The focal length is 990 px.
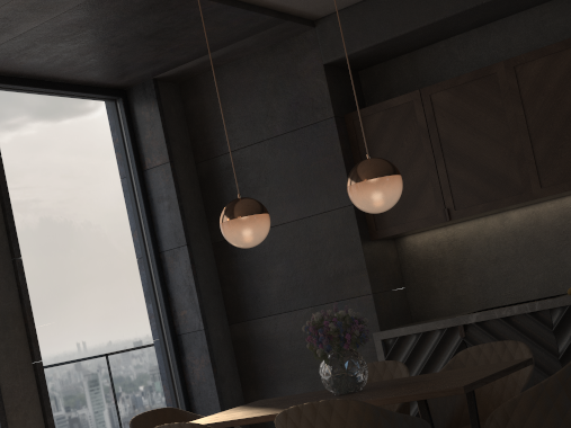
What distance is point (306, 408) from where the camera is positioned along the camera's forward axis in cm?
353

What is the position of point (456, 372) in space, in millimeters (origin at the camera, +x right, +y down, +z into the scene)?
(749, 694, 4351)

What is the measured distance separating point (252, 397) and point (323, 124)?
1.99 m

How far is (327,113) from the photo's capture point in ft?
21.9

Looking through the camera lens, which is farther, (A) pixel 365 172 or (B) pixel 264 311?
(B) pixel 264 311

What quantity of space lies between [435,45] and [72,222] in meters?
2.68

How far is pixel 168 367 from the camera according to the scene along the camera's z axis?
689 centimetres

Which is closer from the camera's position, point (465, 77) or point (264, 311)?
point (465, 77)

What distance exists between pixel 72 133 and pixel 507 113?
2.82 metres

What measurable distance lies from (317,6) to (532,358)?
2.99 m

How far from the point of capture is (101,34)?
5.88m

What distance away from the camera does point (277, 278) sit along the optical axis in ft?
22.7

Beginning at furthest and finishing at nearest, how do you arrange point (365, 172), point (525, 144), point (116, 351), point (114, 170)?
1. point (114, 170)
2. point (116, 351)
3. point (525, 144)
4. point (365, 172)

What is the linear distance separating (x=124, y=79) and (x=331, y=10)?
4.92 ft

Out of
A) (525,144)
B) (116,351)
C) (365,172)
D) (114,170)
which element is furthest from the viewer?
(114,170)

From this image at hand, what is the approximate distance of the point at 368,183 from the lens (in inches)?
166

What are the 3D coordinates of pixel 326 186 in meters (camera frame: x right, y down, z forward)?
(0.27, -0.18, 6.69)

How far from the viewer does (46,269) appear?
243 inches

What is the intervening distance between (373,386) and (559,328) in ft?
5.80

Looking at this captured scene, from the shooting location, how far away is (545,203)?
21.0 feet

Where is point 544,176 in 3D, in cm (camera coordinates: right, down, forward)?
(155, -22, 605)

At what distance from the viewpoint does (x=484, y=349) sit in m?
4.87

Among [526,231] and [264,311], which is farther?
[264,311]
